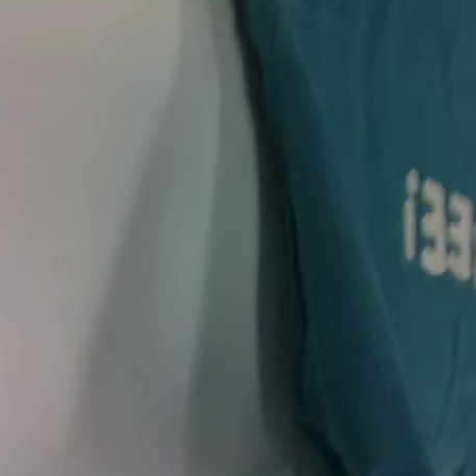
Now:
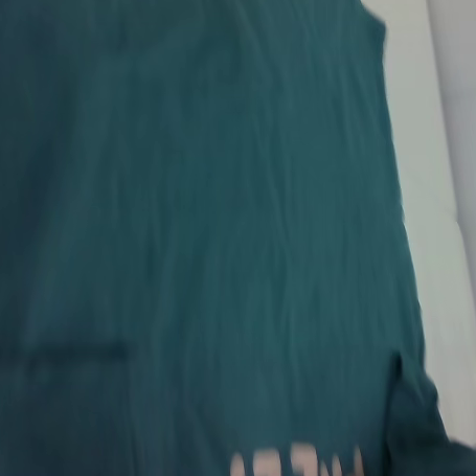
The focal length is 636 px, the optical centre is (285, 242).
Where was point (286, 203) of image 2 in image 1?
[456, 21]
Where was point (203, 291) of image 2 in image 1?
[391, 73]
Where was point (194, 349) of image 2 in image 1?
[384, 121]
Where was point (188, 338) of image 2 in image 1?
[380, 109]
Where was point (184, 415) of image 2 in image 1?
[377, 172]
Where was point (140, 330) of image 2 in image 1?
[348, 83]
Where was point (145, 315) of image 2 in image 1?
[351, 72]
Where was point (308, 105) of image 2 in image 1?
out of view
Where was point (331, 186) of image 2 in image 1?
out of view
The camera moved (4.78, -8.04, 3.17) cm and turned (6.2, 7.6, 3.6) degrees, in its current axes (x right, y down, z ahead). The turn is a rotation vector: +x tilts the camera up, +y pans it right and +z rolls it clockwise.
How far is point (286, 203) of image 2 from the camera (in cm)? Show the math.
Same point in image 1: (456, 21)
Lens distortion: small
With the camera's turn undone = (456, 21) rotated by (-6.2, -7.6, -3.6) degrees = (353, 93)
Parallax in y = 93 − 203 = -110 px
Pixels from centre = 93 − 242 = -149 px
Depth = (focal length × move down − pixels from centre × move ahead) ÷ parallax = (636 × (-8.04) − (-149) × 3.17) ÷ (-110) = (-5113.44 − (-472.33)) ÷ (-110) = -4641.11 ÷ (-110) = 42.2 cm
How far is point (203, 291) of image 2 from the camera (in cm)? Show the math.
Same point in image 1: (391, 73)
Lens distortion: small
With the camera's turn undone = (391, 73) rotated by (-6.2, -7.6, -3.6) degrees = (296, 143)
Parallax in y = 143 − 291 = -148 px
Pixels from centre = 143 − 242 = -99 px
Depth = (focal length × move down − pixels from centre × move ahead) ÷ parallax = (636 × (-8.04) − (-99) × 3.17) ÷ (-148) = (-5113.44 − (-313.83)) ÷ (-148) = -4799.61 ÷ (-148) = 32.4 cm
